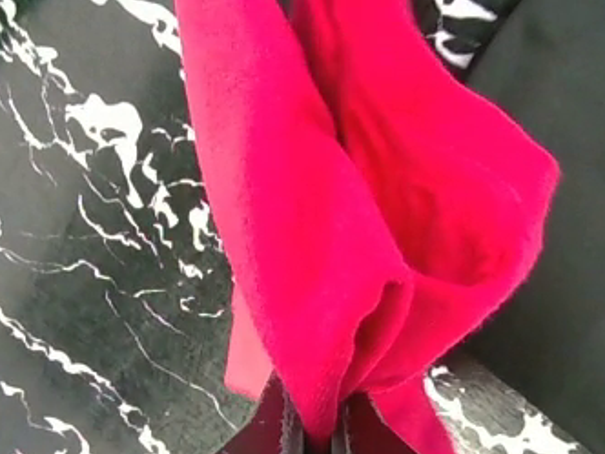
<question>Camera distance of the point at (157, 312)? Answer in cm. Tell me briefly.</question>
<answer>Measured from the camera, the point at (157, 312) is 36.4 cm away.</answer>
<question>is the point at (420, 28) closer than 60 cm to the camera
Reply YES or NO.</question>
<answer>YES</answer>
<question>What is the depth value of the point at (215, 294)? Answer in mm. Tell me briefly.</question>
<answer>The distance from the camera to the point at (215, 294) is 354 mm.</answer>
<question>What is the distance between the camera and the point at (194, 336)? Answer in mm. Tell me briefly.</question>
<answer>The range from the camera to the point at (194, 336) is 361 mm.</answer>
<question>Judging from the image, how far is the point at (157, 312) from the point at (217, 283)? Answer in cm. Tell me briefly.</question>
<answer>The point at (157, 312) and the point at (217, 283) are 3.8 cm apart.</answer>
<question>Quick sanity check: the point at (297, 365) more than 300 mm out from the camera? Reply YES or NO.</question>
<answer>NO</answer>
